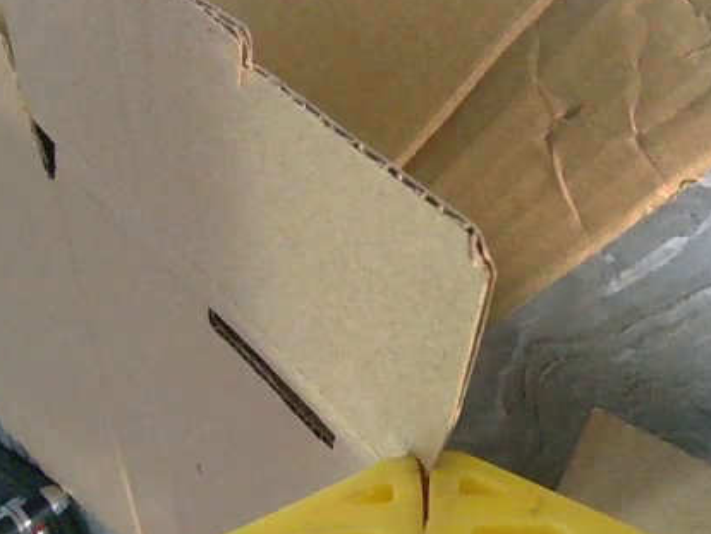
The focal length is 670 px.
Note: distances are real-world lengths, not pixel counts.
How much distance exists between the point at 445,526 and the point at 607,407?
108 millimetres

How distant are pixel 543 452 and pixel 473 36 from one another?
4.50 inches

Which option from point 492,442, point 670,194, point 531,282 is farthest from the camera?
point 492,442

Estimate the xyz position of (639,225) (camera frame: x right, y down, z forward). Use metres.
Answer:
(0.062, -0.009, 0.140)

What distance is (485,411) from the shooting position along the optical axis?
195mm

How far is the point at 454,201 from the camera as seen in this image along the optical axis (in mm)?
167

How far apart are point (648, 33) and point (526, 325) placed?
79mm

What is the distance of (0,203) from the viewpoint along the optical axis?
0.314 metres

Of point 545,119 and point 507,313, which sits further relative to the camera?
point 507,313

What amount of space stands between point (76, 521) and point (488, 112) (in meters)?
0.477

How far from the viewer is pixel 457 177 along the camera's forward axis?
16.4 cm

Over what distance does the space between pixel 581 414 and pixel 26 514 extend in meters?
0.441

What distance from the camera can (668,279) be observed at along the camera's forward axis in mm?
141

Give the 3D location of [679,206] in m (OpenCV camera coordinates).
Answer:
(0.067, -0.012, 0.133)

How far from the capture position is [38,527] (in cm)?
48.7

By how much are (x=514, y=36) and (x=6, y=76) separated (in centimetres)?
19.6

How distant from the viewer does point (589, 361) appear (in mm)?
164

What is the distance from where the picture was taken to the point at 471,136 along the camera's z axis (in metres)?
0.157

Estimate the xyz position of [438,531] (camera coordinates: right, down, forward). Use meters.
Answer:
(0.009, 0.028, 0.071)

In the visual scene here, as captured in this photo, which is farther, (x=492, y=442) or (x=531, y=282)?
(x=492, y=442)

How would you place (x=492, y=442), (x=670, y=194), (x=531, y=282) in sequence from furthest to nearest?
(x=492, y=442) > (x=531, y=282) > (x=670, y=194)

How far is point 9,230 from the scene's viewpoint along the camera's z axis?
12.67 inches
